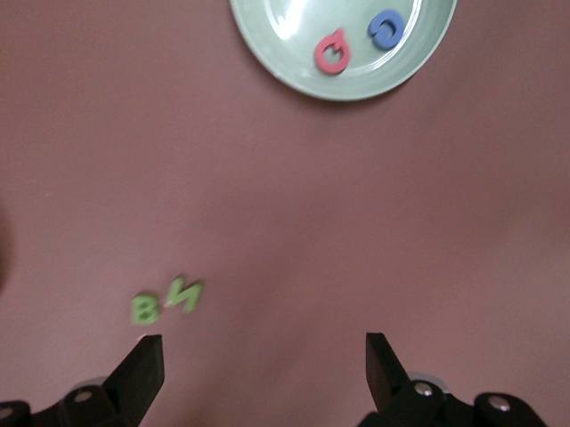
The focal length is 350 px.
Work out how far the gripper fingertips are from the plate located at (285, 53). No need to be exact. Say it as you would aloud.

Two hundred fifty-two millimetres

